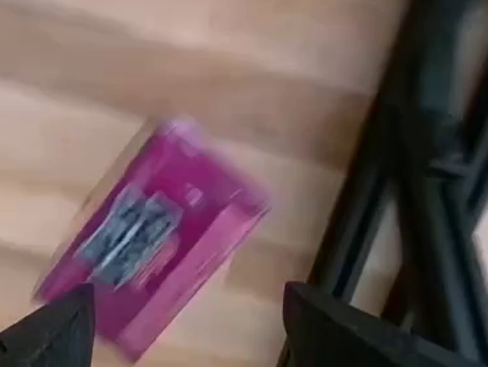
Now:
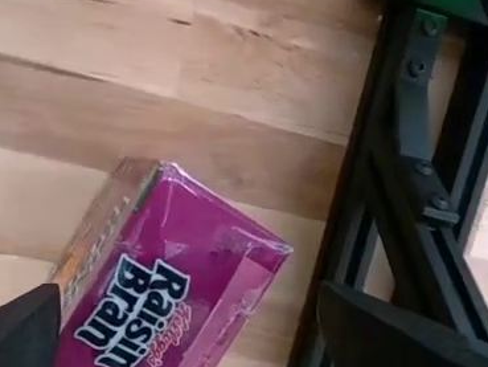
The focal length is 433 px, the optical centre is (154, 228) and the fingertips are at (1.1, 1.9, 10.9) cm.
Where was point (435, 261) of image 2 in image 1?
[435, 214]
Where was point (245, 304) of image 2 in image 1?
[223, 247]
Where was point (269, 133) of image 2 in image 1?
[292, 83]
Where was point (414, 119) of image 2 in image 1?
[438, 71]
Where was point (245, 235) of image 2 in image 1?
[230, 188]
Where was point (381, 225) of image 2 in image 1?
[393, 178]
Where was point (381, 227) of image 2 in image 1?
[393, 180]
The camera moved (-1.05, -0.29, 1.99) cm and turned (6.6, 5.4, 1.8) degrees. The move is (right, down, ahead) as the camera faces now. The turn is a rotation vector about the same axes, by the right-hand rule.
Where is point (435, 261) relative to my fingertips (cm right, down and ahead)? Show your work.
In image 1: (435, 214)
Lens distortion: small
Without the rotation = (435, 214) rotated by (-6.6, -5.4, -1.8) degrees = (381, 256)
Shift in x = 381 - 435 = -54 px
Pixels from centre = 381 - 154 = 227 px
Depth = (focal length * move right - pixels from centre * move ahead) / shift = (433 * (-1.05) - 227 * 1.99) / (-54) = (-454.65 - 451.73) / (-54) = -906.38 / (-54) = 16.8 cm
Right of the camera = (x - centre x) * depth / focal length = (435 - 154) * 16.8 / 433 = 10.9 cm
Down from the camera = (y - centre y) * depth / focal length = (261 - 228) * 16.8 / 433 = 1.3 cm
From the fingertips = (right, down, depth) - fingertips = (10.9, 1.3, 16.8) - (1.1, 1.9, 10.9) = (9.8, -0.6, 5.9) cm
Between the fingers? no
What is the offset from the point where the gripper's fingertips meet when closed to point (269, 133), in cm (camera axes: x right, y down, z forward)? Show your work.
In image 1: (292, 83)
Lens distortion: small
Without the rotation = (292, 83) rotated by (-6.6, -5.4, -1.8) degrees = (241, 136)
Shift in x = 241 - 269 = -28 px
Pixels from centre = 241 - 154 = 87 px
Depth = (focal length * move right - pixels from centre * move ahead) / shift = (433 * (-1.05) - 87 * 1.99) / (-28) = (-454.65 - 173.13) / (-28) = -627.78 / (-28) = 22.4 cm
Right of the camera = (x - centre x) * depth / focal length = (269 - 154) * 22.4 / 433 = 5.9 cm
Down from the camera = (y - centre y) * depth / focal length = (133 - 228) * 22.4 / 433 = -4.9 cm
From the fingertips = (right, down, depth) - fingertips = (5.9, -4.9, 22.4) - (1.1, 1.9, 10.9) = (4.8, -6.8, 11.5) cm
Between the fingers? no
